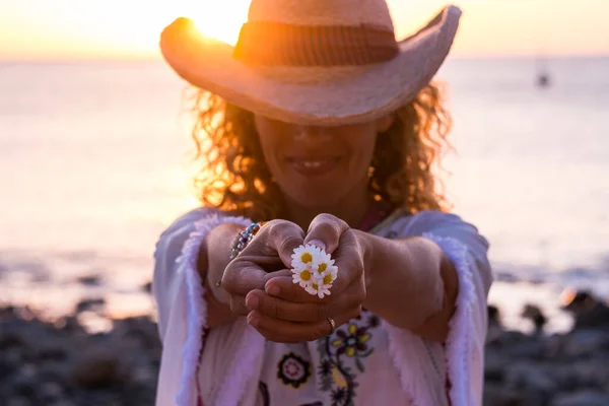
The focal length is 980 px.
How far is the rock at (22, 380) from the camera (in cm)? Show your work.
Endpoints: (26, 363), (26, 403)
Real span ≈ 32.8 cm
Apparent span = 403 − 363 = 40 px
Depth = focal length × real span ÷ apparent span = 980 × 32.8 ÷ 40 = 803.6 cm
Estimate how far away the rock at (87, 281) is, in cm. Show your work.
Endpoints: (77, 280), (101, 280)
Real span ≈ 32.7 cm
Apparent span = 101 − 77 = 24 px
Depth = focal length × real span ÷ apparent span = 980 × 32.7 ÷ 24 = 1335.3 cm
